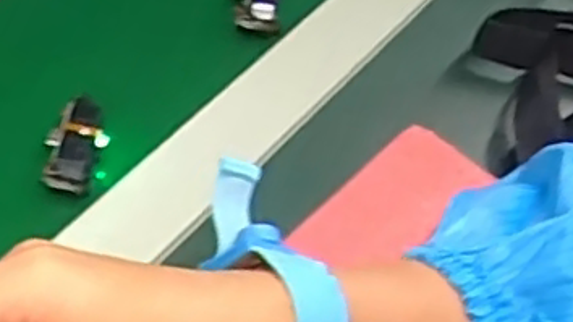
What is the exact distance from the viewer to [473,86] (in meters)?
0.559

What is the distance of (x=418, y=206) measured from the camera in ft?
1.569

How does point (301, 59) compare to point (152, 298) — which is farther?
point (301, 59)

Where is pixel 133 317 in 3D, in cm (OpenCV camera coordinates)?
(-4.6, 4.7, 28.2)

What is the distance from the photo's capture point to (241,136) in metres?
0.484

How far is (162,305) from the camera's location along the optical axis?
0.955ft

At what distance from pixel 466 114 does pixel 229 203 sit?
241mm

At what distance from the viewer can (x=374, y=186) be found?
0.472 meters

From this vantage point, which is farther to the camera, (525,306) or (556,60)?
(556,60)

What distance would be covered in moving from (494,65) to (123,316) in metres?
0.334

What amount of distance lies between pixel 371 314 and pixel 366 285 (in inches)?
0.40

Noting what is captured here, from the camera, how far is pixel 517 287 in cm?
34.9

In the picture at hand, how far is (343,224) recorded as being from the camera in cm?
45.3

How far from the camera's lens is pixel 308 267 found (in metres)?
0.330

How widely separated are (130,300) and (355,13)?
314mm

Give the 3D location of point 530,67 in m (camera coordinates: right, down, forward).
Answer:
(0.139, -0.054, 0.550)

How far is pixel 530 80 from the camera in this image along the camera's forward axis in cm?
55.5

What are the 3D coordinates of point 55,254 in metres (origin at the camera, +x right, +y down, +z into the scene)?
(-0.070, 0.028, 0.280)

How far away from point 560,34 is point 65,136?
0.286 m

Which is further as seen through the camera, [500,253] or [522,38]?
[522,38]

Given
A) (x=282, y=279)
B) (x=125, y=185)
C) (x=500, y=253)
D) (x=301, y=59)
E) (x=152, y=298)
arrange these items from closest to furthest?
(x=152, y=298) → (x=282, y=279) → (x=500, y=253) → (x=125, y=185) → (x=301, y=59)

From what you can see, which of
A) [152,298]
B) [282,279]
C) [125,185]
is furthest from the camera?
[125,185]

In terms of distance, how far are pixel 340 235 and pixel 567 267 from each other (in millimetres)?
129
